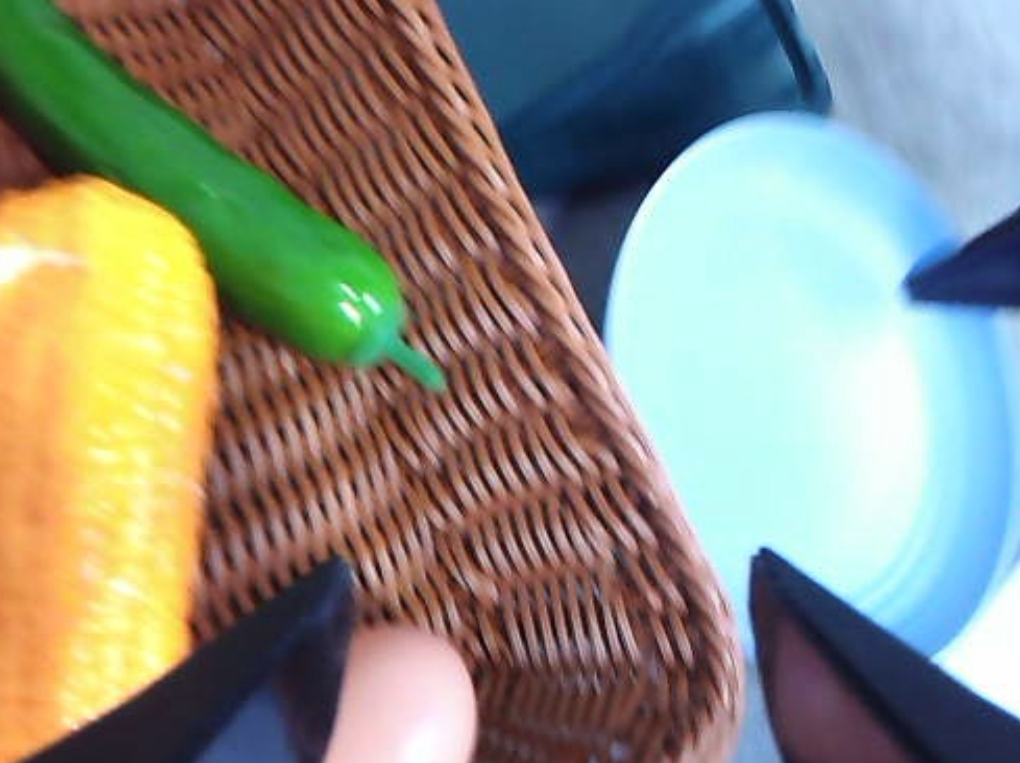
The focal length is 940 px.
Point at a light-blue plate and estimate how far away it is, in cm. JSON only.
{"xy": [837, 422], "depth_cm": 38.7}
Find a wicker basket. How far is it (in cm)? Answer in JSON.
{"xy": [503, 515], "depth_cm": 25.7}
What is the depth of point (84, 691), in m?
0.17
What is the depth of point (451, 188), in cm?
24.5
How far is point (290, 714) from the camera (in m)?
0.10
